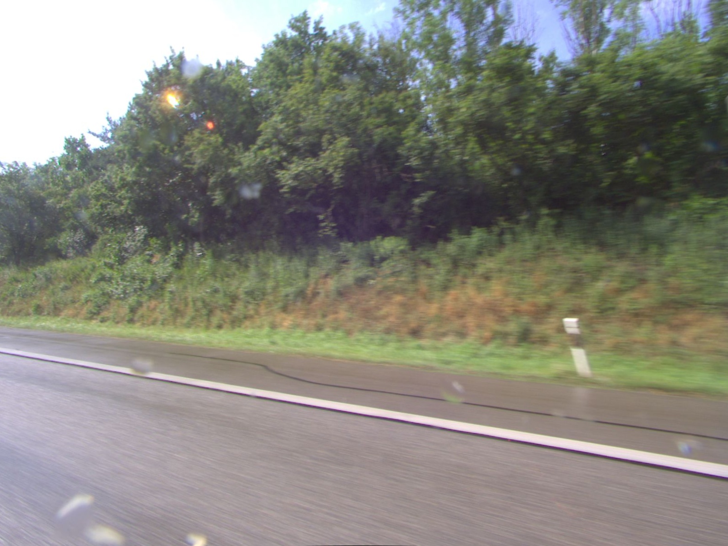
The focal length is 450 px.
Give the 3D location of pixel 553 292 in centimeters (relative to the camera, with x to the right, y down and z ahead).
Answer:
(474, 48, 1119)

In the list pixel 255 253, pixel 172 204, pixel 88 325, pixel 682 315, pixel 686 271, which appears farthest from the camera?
pixel 172 204

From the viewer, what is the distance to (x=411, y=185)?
18.9 metres

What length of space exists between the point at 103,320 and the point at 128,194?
7.83m

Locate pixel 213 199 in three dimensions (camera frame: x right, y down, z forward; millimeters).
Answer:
(-7680, -3592, 22716)

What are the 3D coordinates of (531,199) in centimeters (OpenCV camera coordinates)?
(535, -226, 1440)

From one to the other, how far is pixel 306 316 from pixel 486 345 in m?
6.01

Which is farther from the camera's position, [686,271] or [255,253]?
[255,253]

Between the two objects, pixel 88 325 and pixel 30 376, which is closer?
pixel 30 376

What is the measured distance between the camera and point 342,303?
45.6ft

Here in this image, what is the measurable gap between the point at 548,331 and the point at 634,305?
186cm

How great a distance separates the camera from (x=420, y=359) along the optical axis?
9.10m

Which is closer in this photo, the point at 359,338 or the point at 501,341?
the point at 501,341

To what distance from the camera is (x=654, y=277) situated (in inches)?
414

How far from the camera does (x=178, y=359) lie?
29.4 feet

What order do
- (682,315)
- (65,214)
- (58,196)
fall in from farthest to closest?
(58,196)
(65,214)
(682,315)

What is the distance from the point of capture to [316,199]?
20.3m

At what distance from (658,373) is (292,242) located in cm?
1535

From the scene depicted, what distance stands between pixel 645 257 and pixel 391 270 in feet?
22.9

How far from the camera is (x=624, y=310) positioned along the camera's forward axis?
9.94 m

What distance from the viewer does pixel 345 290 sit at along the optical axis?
14444 millimetres

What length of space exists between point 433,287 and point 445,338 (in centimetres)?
239

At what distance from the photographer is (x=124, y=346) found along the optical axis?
1092 cm
